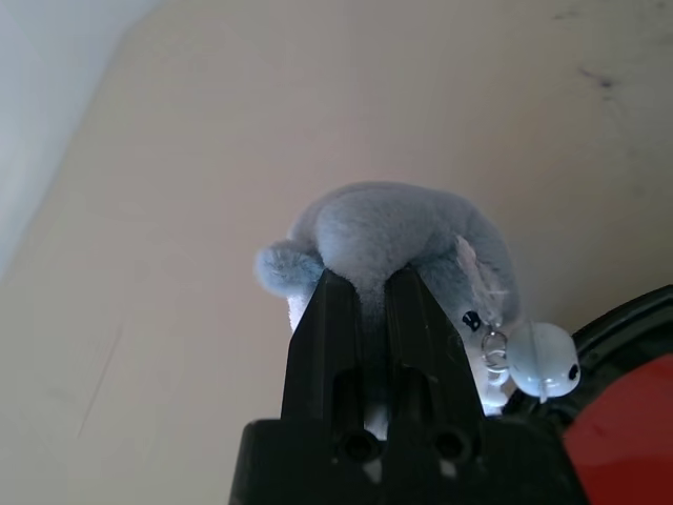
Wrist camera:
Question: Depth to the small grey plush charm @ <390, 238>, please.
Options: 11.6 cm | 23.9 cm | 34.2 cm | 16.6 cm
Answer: 11.6 cm

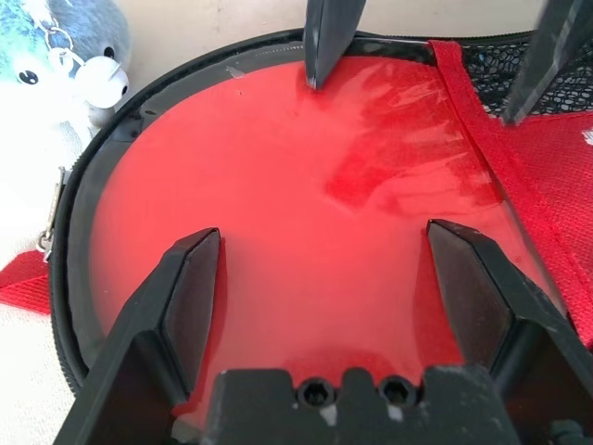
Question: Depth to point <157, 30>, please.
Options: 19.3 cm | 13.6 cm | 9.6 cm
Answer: 19.3 cm

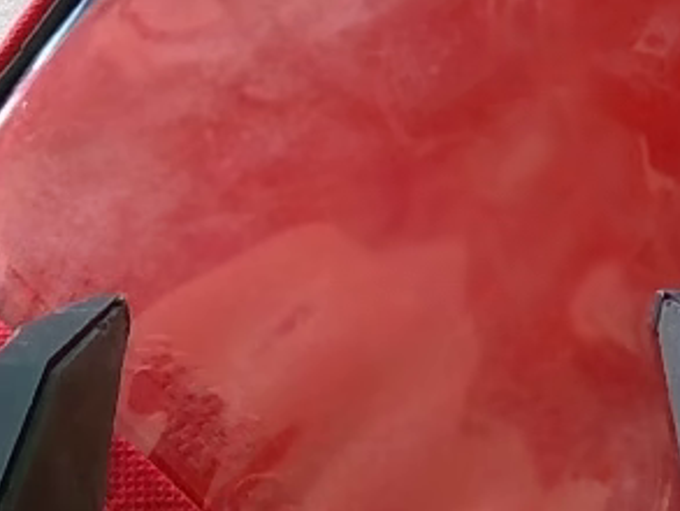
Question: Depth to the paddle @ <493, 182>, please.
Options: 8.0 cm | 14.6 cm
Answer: 14.6 cm

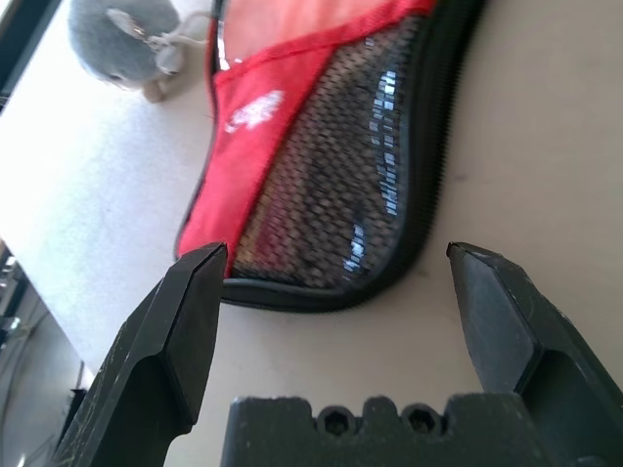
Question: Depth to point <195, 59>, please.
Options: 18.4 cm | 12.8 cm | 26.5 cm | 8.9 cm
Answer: 26.5 cm

